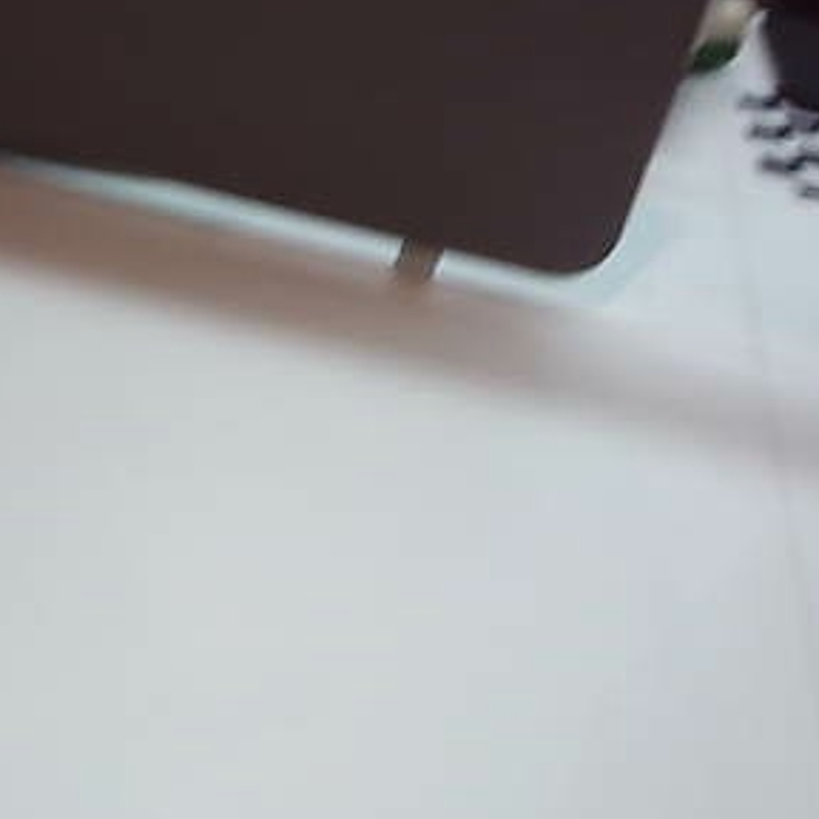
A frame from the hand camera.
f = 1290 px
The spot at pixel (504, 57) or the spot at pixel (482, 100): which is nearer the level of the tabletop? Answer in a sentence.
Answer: Of the spot at pixel (504, 57) and the spot at pixel (482, 100), the spot at pixel (482, 100) is lower.
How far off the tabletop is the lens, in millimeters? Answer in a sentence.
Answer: The lens's height over the tabletop is 345 mm.
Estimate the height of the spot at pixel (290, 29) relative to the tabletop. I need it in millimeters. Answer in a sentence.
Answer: The spot at pixel (290, 29) is 142 mm above the tabletop.
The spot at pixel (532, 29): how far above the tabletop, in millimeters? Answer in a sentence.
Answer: The spot at pixel (532, 29) is 167 mm above the tabletop.
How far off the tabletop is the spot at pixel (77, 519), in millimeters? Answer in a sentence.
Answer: The spot at pixel (77, 519) is 0 mm above the tabletop.
